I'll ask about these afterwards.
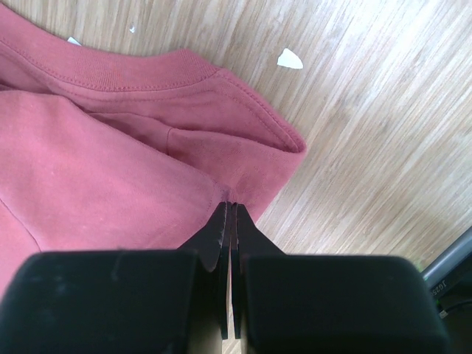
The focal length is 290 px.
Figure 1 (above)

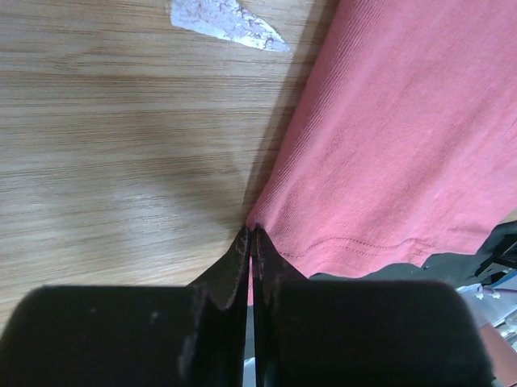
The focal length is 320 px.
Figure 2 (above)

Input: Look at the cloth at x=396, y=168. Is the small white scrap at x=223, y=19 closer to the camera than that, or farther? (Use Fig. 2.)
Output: closer
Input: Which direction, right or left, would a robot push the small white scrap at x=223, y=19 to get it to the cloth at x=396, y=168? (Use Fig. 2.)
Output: right
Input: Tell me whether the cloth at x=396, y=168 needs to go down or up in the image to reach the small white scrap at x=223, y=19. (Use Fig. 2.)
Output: up
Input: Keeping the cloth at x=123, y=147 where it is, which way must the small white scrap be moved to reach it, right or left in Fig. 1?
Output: left
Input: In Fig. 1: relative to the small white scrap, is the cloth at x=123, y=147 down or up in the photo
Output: down
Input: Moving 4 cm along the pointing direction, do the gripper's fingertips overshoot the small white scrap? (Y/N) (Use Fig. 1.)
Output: N
